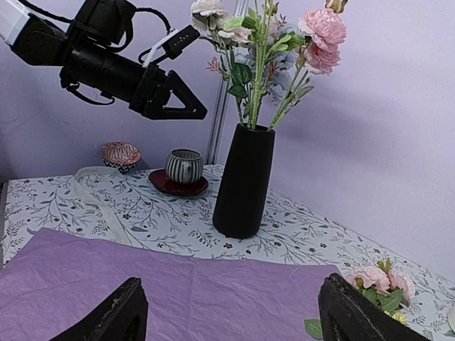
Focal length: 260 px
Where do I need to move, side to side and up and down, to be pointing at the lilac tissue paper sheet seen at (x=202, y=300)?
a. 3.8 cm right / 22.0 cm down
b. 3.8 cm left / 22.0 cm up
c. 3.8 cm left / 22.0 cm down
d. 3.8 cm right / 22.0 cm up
c.
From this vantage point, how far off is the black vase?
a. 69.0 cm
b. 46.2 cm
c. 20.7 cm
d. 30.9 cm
b.
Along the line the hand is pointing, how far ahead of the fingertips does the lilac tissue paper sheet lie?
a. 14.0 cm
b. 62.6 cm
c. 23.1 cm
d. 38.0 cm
a.
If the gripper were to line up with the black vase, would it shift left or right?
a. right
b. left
a.
